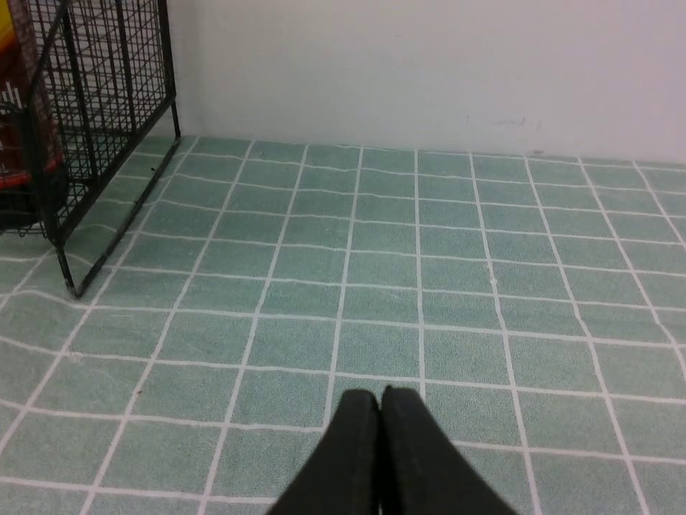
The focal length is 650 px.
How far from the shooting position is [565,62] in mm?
514

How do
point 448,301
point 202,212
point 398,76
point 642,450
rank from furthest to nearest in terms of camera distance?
point 398,76 > point 202,212 > point 448,301 > point 642,450

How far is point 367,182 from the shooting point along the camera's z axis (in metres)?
0.520

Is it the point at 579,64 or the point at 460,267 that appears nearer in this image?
the point at 460,267

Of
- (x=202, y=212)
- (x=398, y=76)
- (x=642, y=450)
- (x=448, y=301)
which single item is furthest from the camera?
(x=398, y=76)

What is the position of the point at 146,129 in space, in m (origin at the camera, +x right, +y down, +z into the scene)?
(-0.148, -0.097, 0.496)

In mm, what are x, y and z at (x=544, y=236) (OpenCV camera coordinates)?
(142, -15, 455)

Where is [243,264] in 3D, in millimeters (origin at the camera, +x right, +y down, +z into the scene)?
(-65, 4, 421)

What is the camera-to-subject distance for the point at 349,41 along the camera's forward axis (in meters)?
0.524

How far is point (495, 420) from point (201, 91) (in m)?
0.388

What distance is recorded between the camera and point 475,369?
0.341 metres

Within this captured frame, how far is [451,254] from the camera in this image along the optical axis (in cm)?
43.4

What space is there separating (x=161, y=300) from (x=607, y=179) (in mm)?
364

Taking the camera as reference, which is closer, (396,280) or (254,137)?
(396,280)

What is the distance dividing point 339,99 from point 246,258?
0.644ft

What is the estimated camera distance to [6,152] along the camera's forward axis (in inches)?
14.64

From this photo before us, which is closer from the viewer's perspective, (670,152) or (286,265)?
(286,265)

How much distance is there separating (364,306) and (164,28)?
0.947 ft

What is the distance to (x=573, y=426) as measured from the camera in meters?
0.309

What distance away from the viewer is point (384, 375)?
0.335 metres

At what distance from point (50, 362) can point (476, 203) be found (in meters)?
0.312

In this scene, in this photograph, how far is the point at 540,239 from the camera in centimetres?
45.1

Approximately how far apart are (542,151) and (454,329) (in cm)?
25.9
